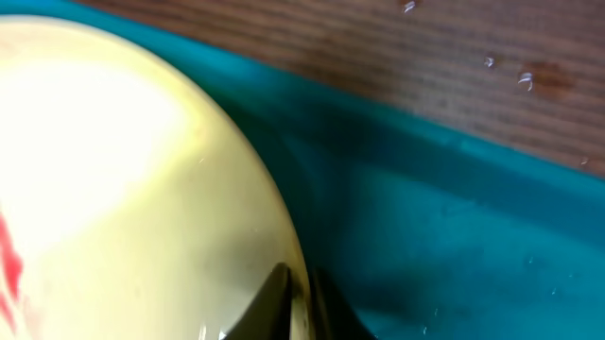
How far does the camera sit from the spot at column 337, row 106?
[A] 5.0cm [B] 2.6cm [C] 17.5cm [D] 9.3cm
D
Let me check the distance from the spot at column 528, row 153 to the spot at column 579, row 319.
[A] 5.0cm [B] 8.3cm
A
What is the direct line distance between the spot at column 151, row 173 and the spot at column 337, row 106?
[A] 3.6cm [B] 6.4cm [C] 19.9cm [D] 11.3cm
B
Estimate the camera's range to the spot at column 355, row 78.
[A] 15.0cm [B] 9.3cm [C] 24.4cm
B
How far is the spot at column 151, row 173 from where the picture was taken?
[A] 10.0cm [B] 15.2cm [C] 34.8cm [D] 23.0cm
A
